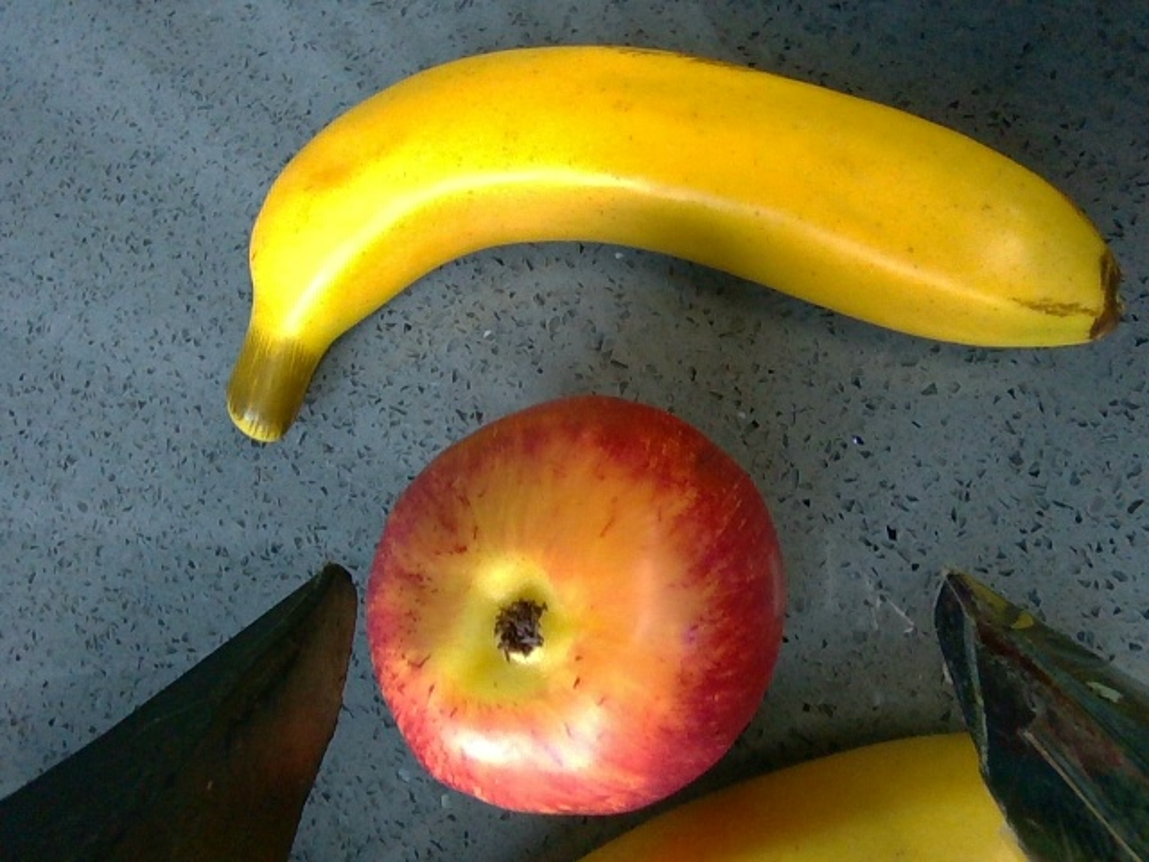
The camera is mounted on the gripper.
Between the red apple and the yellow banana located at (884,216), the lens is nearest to the red apple.
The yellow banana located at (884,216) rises 3.9 cm from the countertop.
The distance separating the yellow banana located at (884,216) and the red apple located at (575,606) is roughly 8.9 cm.
